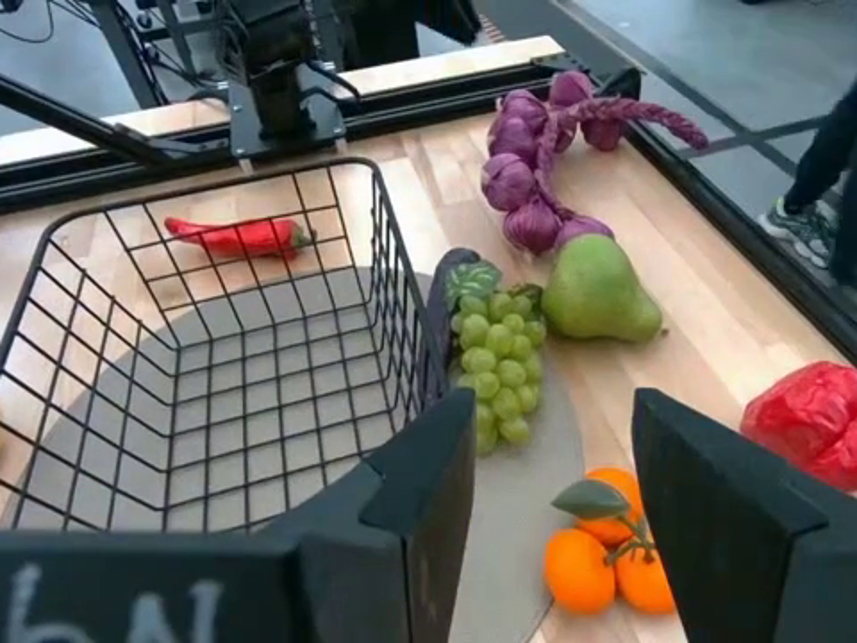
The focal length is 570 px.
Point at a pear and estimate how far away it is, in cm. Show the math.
Position in the image: (597, 302)
Opposite edges: (563, 249), (619, 338)
Span in pixels = sqrt((619 - 563)^2 + (338 - 249)^2) = 105 px
Physical span ≈ 8.0 cm
Distance from the camera = focal length * physical span / span in pixels = 570 * 8.0 / 105 = 43.4 cm
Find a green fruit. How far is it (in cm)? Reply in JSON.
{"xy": [513, 427], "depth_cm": 37.5}
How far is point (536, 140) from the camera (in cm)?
54.1
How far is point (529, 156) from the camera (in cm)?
52.7
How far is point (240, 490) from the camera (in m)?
0.376
